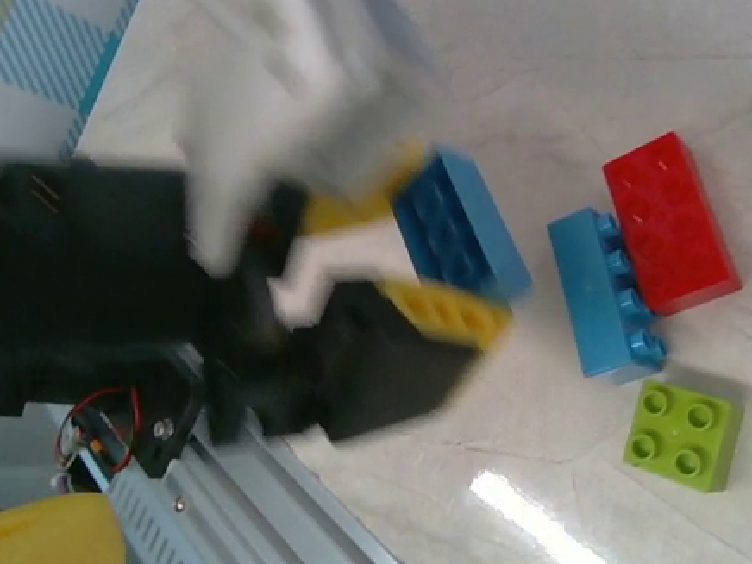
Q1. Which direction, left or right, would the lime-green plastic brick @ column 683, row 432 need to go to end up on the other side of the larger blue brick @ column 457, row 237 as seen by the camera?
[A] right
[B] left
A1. B

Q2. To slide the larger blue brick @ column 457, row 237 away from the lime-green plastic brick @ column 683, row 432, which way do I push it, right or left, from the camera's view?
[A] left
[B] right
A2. A

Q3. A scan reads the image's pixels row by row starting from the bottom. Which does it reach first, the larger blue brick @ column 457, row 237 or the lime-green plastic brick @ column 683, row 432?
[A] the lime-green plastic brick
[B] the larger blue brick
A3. A

